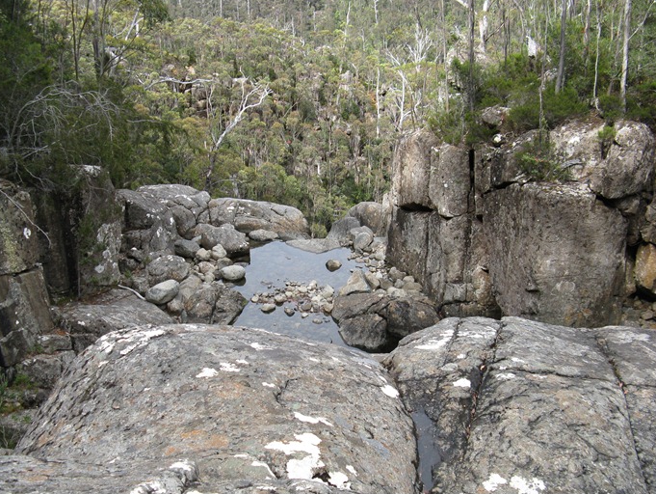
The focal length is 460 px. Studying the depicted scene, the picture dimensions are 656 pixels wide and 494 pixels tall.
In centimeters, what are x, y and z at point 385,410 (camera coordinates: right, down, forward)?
(56, 158, 451)

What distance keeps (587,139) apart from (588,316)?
3.83 metres

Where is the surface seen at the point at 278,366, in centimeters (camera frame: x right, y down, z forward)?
(-50, 122, 477)

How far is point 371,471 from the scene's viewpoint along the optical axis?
11.6ft

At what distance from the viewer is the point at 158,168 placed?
2156cm

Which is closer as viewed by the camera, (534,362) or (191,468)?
(191,468)

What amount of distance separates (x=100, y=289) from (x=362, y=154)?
33.7 meters

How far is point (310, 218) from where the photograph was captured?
33.0 meters

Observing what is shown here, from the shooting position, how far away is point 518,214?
34.5ft

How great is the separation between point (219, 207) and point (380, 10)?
49.0 meters

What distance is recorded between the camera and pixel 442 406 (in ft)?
15.0

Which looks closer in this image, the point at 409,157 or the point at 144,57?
the point at 409,157

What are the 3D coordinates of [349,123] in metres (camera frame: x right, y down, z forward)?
(2.00, -11.59, 43.83)

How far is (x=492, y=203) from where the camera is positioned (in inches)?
456

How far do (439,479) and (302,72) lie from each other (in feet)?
155

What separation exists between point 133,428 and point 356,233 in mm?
17145

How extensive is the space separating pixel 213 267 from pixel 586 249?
1131 centimetres

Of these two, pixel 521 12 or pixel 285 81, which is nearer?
pixel 521 12

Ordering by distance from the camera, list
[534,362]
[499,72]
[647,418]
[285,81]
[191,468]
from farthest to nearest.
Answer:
[285,81] > [499,72] > [534,362] > [647,418] > [191,468]

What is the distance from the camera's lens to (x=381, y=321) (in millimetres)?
12250

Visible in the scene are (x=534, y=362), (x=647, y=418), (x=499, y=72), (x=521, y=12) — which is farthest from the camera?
(x=521, y=12)

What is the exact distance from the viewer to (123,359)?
466 cm

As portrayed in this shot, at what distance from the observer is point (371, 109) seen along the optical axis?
47005 mm
